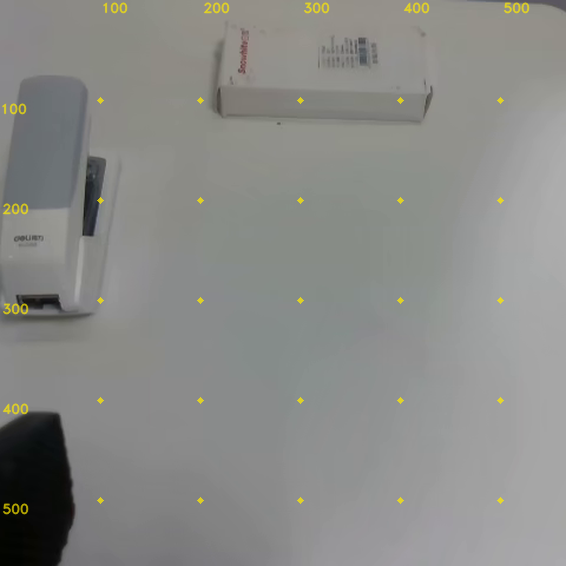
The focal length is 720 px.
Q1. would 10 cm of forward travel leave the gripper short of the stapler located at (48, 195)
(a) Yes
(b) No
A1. a

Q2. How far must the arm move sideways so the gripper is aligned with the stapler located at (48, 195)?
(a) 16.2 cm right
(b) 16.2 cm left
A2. b

